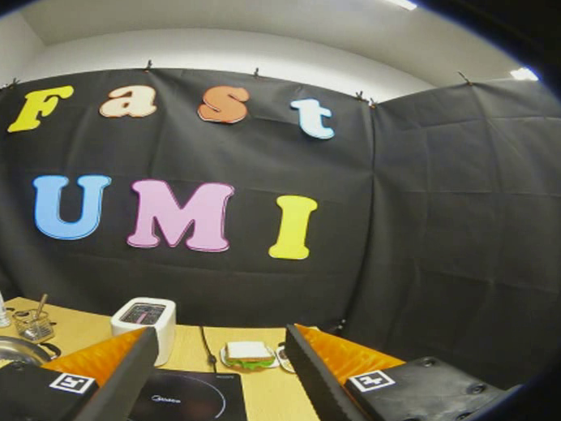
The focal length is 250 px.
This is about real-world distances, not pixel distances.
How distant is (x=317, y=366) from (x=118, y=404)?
0.087 metres

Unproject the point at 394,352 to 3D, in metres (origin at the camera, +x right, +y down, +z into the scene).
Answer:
(0.527, 0.605, 0.746)

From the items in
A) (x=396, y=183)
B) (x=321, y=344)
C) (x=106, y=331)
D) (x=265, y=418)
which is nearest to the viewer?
(x=321, y=344)

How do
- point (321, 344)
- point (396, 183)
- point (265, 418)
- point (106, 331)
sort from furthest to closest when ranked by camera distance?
point (396, 183), point (106, 331), point (265, 418), point (321, 344)

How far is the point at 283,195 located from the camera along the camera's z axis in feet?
2.983

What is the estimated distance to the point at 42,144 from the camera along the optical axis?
0.590 metres

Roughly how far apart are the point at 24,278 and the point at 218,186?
3.177 feet

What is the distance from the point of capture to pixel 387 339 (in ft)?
2.634

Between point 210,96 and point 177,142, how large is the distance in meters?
0.278

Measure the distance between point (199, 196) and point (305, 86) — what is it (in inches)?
30.28

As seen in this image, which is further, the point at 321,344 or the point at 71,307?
the point at 71,307

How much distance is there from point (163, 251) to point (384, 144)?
3.517ft

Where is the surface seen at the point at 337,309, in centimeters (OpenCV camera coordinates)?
(26.6, 45.6, 94.7)

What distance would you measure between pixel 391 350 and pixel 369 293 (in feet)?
1.015

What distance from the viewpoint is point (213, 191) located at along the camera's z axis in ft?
2.739

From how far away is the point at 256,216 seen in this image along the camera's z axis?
87.3cm

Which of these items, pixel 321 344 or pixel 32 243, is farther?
pixel 32 243

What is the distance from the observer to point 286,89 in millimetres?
968

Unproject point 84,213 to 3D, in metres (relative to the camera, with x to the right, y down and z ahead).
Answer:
(-0.719, -0.015, 0.703)

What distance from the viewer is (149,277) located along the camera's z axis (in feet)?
2.464

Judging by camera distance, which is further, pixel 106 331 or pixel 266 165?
pixel 266 165

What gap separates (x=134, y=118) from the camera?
30.80 inches

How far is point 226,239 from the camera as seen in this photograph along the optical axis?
2.743 ft
